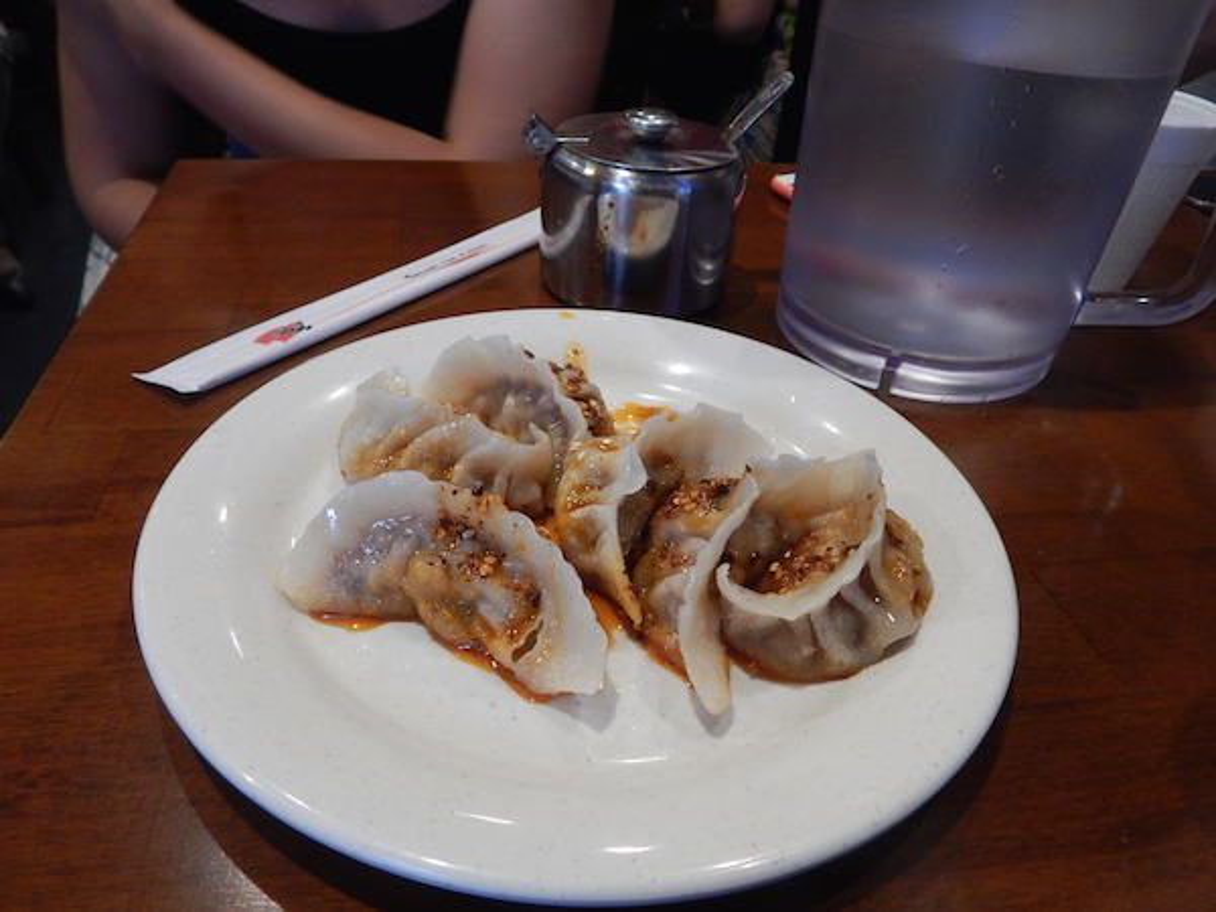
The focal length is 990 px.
How wide is the pan-fried dumpling at (x=450, y=578) where the fingers would close on it? Report lengths in metres. Tell me briefly.
Just about 0.040 m.
What's the range from the camera to the pan-fried dumpling at (x=450, y=578)? Report lengths in metres. Tell me briefly.
Roughly 0.277 m from the viewpoint.
Measure the pan-fried dumpling at (x=450, y=578) for me, longest side. Report lengths in metres. Tell me briefly.
Around 0.088 m long.
